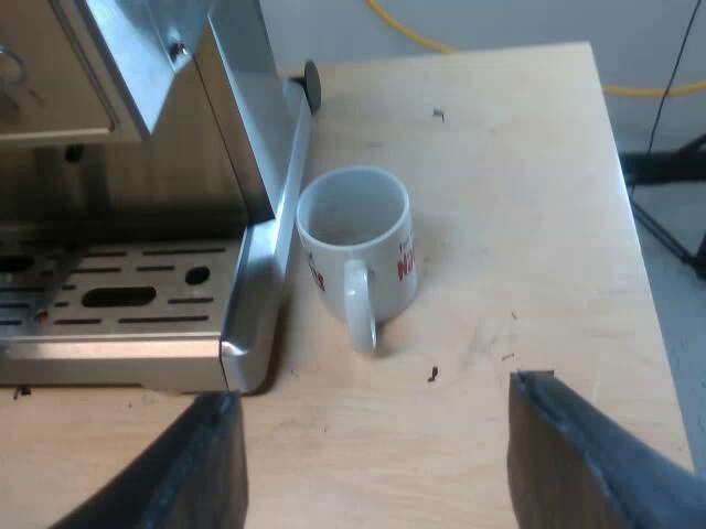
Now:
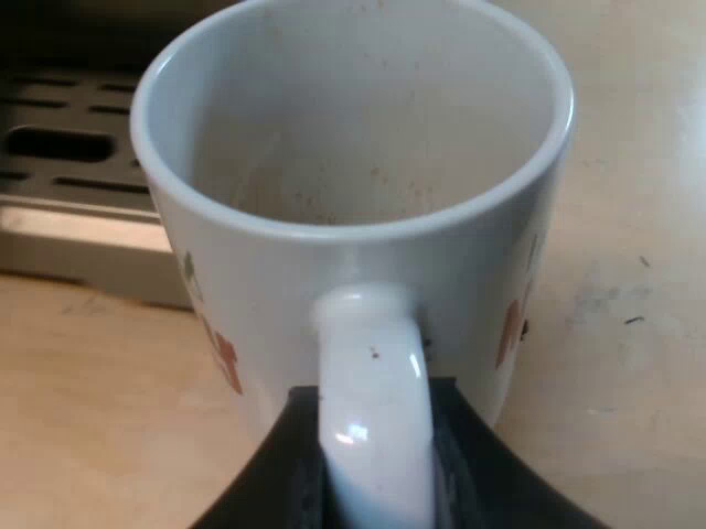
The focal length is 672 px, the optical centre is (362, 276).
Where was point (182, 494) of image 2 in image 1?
hidden
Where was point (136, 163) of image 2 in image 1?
[170, 301]
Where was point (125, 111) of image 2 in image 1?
[161, 268]
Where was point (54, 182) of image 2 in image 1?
[118, 322]
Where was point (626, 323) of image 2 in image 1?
[502, 359]
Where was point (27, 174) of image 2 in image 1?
[100, 319]
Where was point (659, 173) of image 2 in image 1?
[522, 253]
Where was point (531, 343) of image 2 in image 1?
[440, 382]
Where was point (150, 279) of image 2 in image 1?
[186, 375]
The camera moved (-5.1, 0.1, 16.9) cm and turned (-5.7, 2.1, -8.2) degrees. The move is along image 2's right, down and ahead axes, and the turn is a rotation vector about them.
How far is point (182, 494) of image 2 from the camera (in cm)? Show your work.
In image 1: hidden, so can't triangulate
Depth by eye ≈ 29.3 cm
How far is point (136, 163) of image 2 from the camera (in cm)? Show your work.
In image 1: (170, 301)
Lens distortion: small
With the camera's turn undone = (170, 301) rotated by (5.7, -2.1, 8.2) degrees = (146, 204)
Disparity in y = 204 − 163 = 41 px
Pixels from centre = 204 − 276 = -72 px
Depth = (focal length × move down − pixels from centre × move ahead) ÷ disparity = (672 × 0.1 − (-72) × 16.9) ÷ 41 = (67.2 − (-1216.8)) ÷ 41 = 1284 ÷ 41 = 31.3 cm
